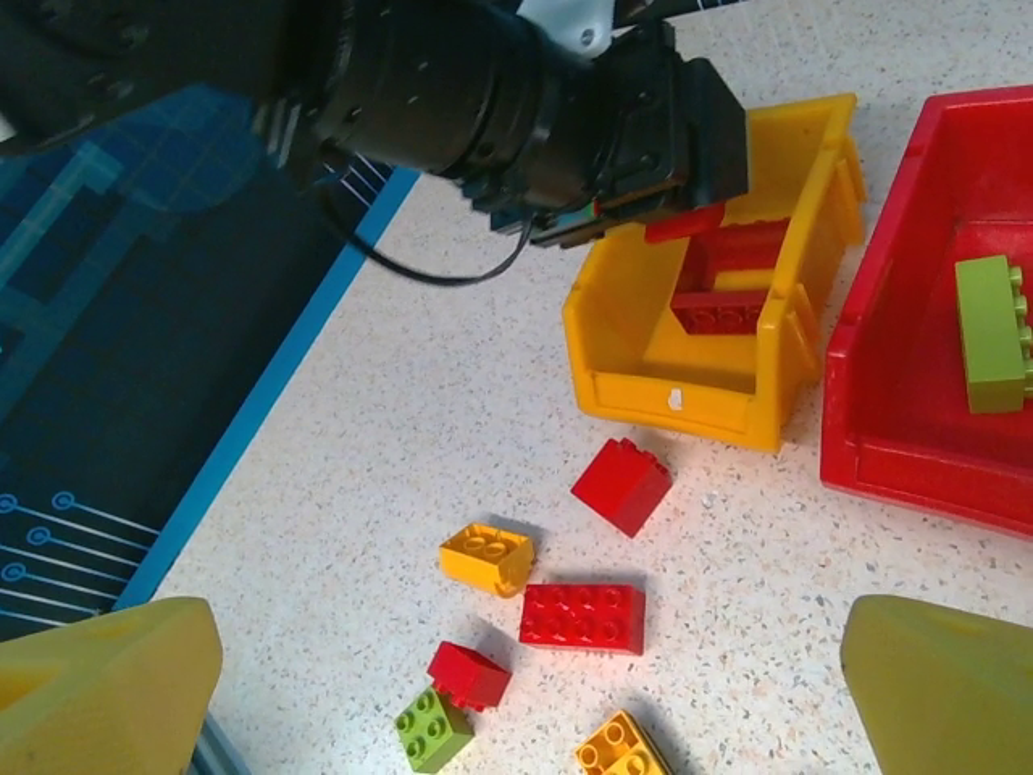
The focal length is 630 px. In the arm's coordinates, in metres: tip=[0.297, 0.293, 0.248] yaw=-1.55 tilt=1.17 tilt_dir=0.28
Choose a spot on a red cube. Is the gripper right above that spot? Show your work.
Red cube: pixel (622, 486)
Where the gripper would land: (833, 770)
Error right in the image ~ -0.063 m
Error up in the image ~ 0.132 m
Image right, in the arm's axes = (cos(yaw), sin(yaw)) = (cos(-1.55), sin(-1.55)) = (0.021, -1.000)
Image up, in the arm's axes = (-sin(yaw), cos(yaw)) = (1.000, 0.021)
Move = error right * image right + error up * image up = -0.063 * (0.021, -1.000) + 0.132 * (1.000, 0.021) = (0.131, 0.066) m
Target = tip + move = (0.297, 0.293) + (0.131, 0.066) = (0.428, 0.359) m
Length of the move = sqrt(0.131**2 + 0.066**2) = 0.147 m
Lined up (within 0.02 m)? 0.147 >= 0.02, so no
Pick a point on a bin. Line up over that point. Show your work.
Bin: pixel (662, 389)
Where the gripper would land: (833, 770)
Error right in the image ~ -0.028 m
Error up in the image ~ 0.173 m
Image right, in the arm's axes = (cos(yaw), sin(yaw)) = (cos(-1.55), sin(-1.55)) = (0.021, -1.000)
Image up, in the arm's axes = (-sin(yaw), cos(yaw)) = (1.000, 0.021)
Move = error right * image right + error up * image up = -0.028 * (0.021, -1.000) + 0.173 * (1.000, 0.021) = (0.172, 0.032) m
Target = tip + move = (0.297, 0.293) + (0.172, 0.032) = (0.469, 0.325) m
Length of the move = sqrt(0.172**2 + 0.032**2) = 0.175 m
Already lined up (within 0.02 m)? 0.175 >= 0.02, so no
